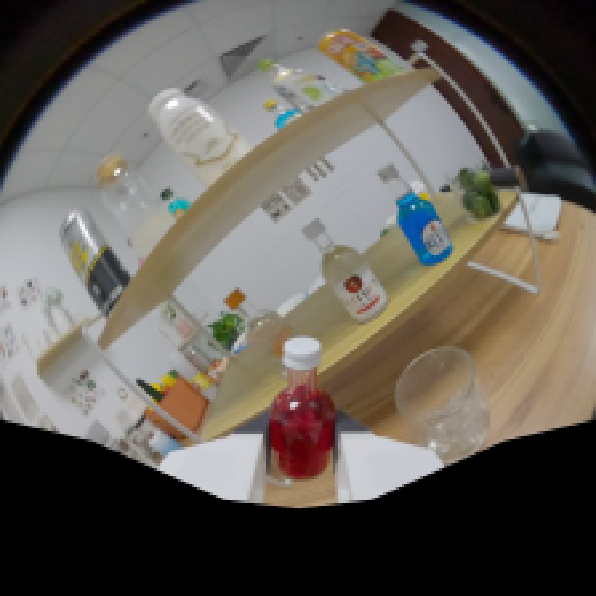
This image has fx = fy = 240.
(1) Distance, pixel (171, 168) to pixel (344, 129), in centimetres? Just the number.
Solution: 215.8
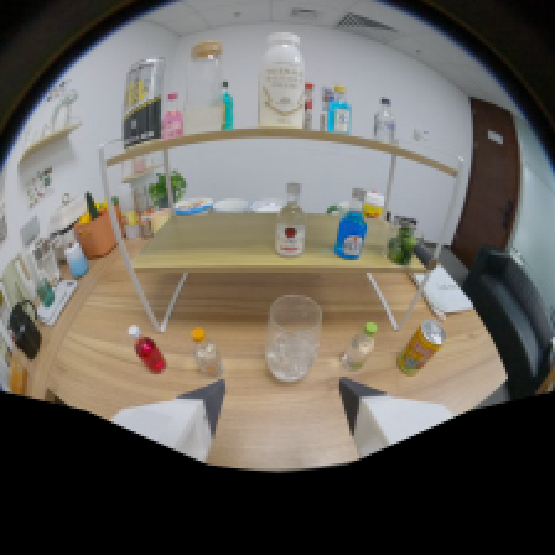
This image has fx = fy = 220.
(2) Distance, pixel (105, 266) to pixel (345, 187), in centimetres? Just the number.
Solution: 204.8
